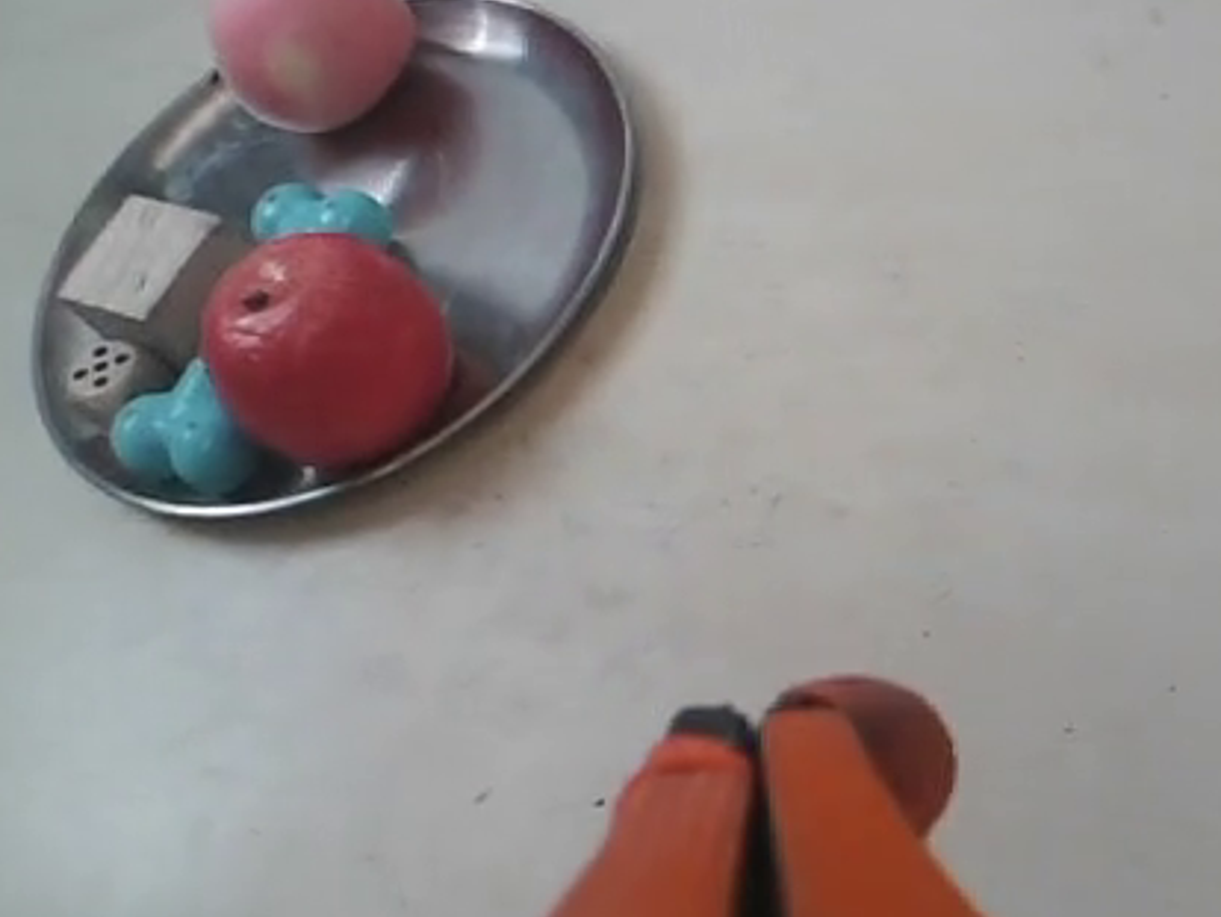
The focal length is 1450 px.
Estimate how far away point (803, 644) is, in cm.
44.0
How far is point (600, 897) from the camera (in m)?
0.085
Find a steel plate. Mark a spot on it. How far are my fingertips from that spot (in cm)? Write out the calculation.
Where the fingertips would meet: pixel (760, 812), depth ≈ 12.0 cm
Steel plate: pixel (538, 134), depth ≈ 60.6 cm
Forward = object depth − fingertip depth = 60.6 − 12.0 = 48.6 cm
Right of the fingertips ≈ -9.5 cm
Down from the fingertips ≈ -15.4 cm
Distance = √(forward² + right² + down²) = √(48.6² + (-9.5)² + (-15.4)²) = 51.9 cm
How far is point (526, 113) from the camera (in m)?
0.615
